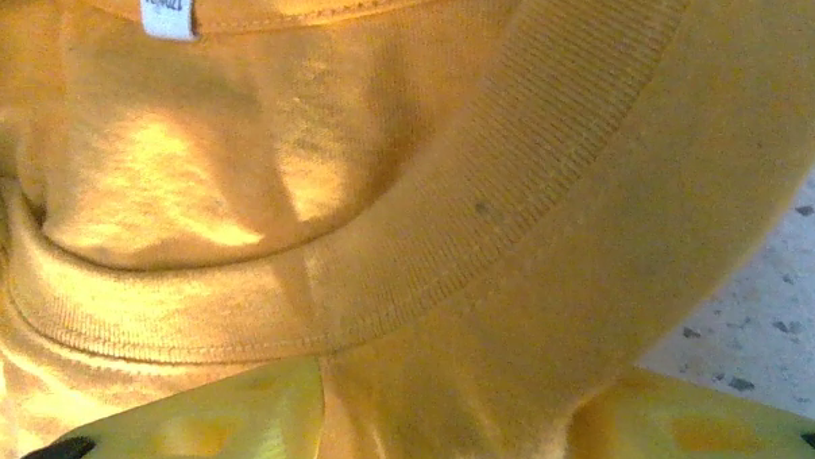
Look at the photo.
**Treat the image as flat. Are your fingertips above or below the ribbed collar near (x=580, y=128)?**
below

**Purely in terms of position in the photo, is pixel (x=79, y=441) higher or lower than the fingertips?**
lower

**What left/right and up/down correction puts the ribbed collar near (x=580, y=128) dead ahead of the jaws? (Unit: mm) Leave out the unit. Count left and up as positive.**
[-20, +46]

